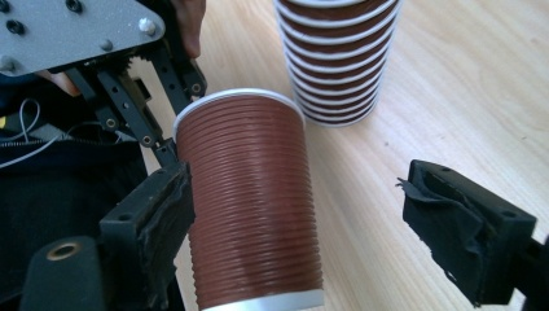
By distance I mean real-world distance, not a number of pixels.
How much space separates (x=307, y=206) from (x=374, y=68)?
0.422 feet

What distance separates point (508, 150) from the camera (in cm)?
24.5

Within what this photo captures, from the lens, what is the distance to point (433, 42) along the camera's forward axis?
30.1 centimetres

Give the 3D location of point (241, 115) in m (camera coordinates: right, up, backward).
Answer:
(-0.017, 0.021, -0.151)

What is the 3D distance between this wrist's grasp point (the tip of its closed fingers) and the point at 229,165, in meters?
0.045

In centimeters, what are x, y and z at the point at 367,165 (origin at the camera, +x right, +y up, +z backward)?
(8.8, -0.9, -26.6)

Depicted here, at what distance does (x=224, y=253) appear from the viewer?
5.45 inches

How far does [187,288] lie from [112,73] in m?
0.193

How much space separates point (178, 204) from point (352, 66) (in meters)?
0.171

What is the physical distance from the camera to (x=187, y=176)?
86 millimetres

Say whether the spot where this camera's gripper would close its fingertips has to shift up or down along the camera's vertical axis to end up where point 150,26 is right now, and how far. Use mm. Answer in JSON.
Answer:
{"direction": "up", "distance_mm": 57}

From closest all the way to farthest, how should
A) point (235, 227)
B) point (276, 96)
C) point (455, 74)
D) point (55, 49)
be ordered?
1. point (55, 49)
2. point (235, 227)
3. point (276, 96)
4. point (455, 74)

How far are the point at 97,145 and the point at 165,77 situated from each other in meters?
0.211

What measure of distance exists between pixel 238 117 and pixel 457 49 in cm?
26.9

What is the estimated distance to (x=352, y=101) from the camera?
0.247 metres

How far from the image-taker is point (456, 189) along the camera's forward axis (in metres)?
0.074

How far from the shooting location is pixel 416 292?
0.219m

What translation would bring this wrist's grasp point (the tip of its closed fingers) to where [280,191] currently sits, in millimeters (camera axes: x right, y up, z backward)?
(-6, -12, -34)

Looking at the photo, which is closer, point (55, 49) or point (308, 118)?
point (55, 49)

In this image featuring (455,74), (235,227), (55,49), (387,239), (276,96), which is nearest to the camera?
(55,49)

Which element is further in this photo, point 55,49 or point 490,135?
point 490,135

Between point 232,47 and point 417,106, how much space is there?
229 mm

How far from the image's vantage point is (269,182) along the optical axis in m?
0.145

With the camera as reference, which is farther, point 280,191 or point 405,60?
point 405,60

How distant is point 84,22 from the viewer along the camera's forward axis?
0.105m

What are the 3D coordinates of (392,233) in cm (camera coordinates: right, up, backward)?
(10.1, -6.7, -23.9)

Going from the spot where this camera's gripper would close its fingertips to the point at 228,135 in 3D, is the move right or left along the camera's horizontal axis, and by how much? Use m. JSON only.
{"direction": "left", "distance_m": 0.033}
